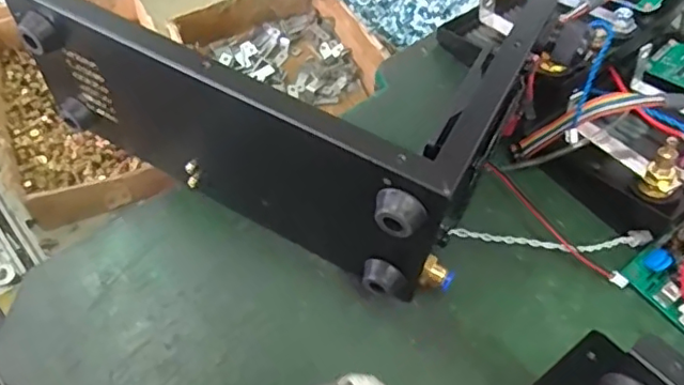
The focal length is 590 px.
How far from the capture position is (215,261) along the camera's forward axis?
38.7cm

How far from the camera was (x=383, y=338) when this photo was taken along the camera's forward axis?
0.361 metres

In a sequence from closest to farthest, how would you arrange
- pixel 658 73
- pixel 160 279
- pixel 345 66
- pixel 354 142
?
pixel 354 142
pixel 160 279
pixel 658 73
pixel 345 66

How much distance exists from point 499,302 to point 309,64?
30.4cm

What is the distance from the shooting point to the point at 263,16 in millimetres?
599

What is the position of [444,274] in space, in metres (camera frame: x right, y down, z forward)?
(0.061, 0.049, 0.362)

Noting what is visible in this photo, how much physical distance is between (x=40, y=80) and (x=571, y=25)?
1.486 ft

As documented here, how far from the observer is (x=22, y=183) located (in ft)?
1.531

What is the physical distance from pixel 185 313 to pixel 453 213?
0.601 ft

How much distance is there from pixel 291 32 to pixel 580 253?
35.5 cm

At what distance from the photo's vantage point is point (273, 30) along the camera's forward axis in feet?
1.945

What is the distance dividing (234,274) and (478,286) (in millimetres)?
158

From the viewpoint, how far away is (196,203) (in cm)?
40.4

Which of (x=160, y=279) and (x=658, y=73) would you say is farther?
(x=658, y=73)

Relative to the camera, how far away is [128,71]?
500 millimetres

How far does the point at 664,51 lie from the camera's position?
0.494 meters

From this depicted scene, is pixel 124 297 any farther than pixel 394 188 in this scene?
Yes

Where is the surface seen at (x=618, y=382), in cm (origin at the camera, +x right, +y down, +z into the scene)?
(11.4, 7.9, 25.2)

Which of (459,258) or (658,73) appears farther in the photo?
(658,73)

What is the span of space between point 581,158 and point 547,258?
3.31 inches

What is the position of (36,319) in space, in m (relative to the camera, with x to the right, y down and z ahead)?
(-0.185, 0.077, 0.358)

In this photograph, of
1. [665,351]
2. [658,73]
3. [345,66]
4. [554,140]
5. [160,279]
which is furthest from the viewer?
[345,66]

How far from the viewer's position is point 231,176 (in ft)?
1.310
